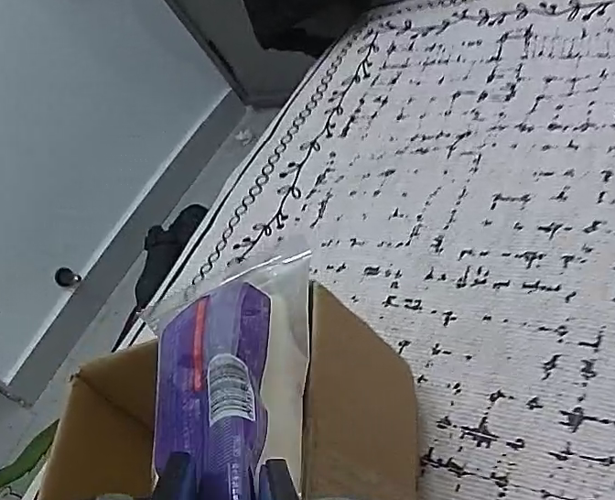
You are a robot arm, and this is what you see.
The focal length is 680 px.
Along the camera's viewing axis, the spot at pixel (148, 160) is 1.53m out.
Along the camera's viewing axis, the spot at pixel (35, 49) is 1.31m out.
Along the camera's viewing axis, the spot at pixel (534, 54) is 0.45m out.
